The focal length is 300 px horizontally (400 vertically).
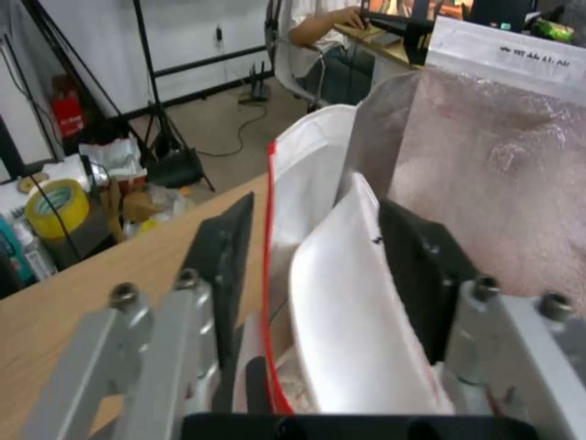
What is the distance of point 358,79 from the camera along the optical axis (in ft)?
5.248

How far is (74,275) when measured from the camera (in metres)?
0.513

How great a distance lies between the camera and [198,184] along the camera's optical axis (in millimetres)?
1989

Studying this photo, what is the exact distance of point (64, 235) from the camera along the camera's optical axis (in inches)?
28.63

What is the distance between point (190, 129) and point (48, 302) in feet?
6.939

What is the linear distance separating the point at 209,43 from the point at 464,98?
109.86 inches

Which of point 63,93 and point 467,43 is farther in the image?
point 63,93

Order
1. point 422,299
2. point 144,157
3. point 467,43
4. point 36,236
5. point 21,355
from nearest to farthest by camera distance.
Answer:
point 422,299
point 467,43
point 21,355
point 36,236
point 144,157

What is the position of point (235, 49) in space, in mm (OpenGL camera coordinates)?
(-556, 1232, -2837)

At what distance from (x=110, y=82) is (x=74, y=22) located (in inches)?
14.18

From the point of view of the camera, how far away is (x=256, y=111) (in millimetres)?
2683

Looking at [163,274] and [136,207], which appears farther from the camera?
[136,207]

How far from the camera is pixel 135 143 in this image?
1706 mm

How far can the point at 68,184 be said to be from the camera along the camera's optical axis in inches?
30.85

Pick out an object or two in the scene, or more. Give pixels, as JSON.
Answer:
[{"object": "bowl", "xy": [348, 318]}]

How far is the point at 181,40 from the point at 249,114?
2.369 ft

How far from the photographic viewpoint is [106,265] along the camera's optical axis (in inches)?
20.85

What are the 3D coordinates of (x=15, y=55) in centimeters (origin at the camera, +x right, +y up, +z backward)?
(-125.7, 56.0, -132.7)
